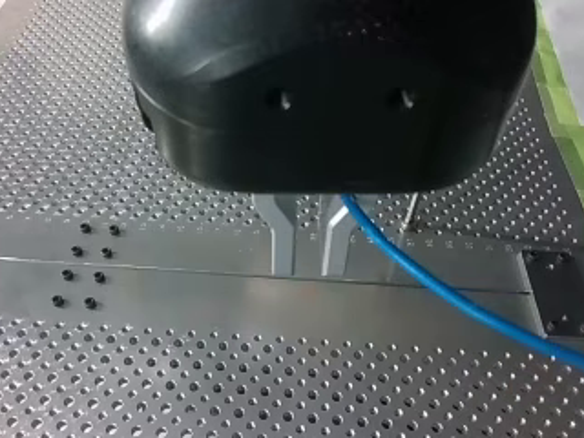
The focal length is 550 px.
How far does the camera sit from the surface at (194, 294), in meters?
0.522 m
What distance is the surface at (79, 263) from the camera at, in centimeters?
53.8 cm
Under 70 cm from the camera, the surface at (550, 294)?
yes
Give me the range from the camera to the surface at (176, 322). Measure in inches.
19.7 in
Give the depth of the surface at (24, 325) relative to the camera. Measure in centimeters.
48.9 cm
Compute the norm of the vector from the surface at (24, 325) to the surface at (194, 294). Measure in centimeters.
15.4 cm
